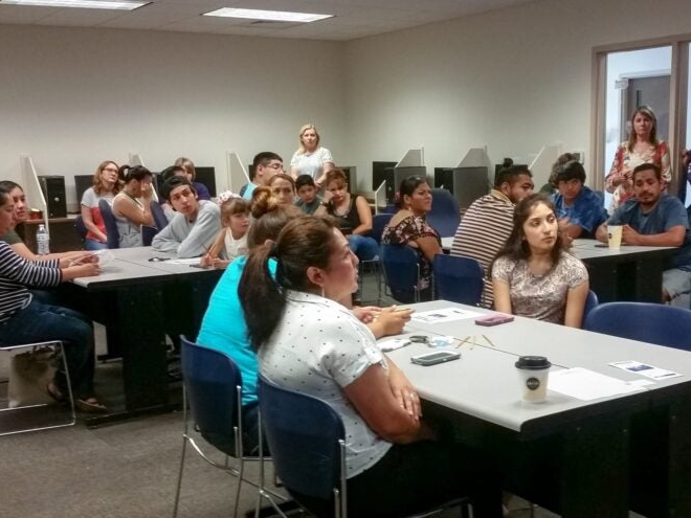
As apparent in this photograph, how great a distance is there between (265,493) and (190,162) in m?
6.88

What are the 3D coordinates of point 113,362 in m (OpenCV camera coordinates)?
(-1.50, 0.67, 5.87)

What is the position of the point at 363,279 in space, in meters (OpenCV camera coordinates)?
(0.19, 0.21, 8.86)

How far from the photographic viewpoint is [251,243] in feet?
11.3

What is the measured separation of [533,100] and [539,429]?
693cm

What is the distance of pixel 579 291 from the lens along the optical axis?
134 inches

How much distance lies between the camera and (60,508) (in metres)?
3.53

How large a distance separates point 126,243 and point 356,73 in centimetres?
523

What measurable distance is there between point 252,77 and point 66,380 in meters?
6.57

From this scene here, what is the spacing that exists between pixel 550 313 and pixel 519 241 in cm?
33

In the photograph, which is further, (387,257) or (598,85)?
(598,85)

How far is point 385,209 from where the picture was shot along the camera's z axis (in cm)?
975

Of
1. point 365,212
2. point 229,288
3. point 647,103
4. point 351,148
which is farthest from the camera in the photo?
point 351,148

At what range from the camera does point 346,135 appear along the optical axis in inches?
452

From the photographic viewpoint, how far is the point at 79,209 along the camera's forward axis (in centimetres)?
966

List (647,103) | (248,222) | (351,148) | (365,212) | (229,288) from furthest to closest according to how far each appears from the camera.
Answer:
(351,148)
(647,103)
(365,212)
(248,222)
(229,288)

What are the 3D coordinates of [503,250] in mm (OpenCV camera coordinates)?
(662, -35, 3660)

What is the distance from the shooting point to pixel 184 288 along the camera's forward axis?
16.6 ft

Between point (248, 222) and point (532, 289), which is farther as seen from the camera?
point (248, 222)

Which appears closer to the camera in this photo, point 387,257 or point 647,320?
point 647,320

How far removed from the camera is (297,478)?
227 cm

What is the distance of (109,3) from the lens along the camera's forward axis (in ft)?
27.2

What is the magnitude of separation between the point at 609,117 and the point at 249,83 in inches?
168
